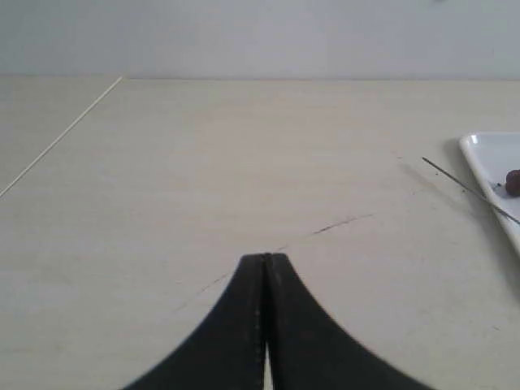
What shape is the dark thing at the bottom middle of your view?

Roughly a pointed triangle

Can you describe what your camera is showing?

A mostly bare, light wood-coloured surface with a dark pointed gripper at the bottom and part of a white tray at the right edge, holding something dark, with a thin dark stick over its rim.

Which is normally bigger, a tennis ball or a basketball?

A basketball

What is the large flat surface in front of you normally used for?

Putting things on

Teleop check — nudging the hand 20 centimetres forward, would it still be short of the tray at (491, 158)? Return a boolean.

True

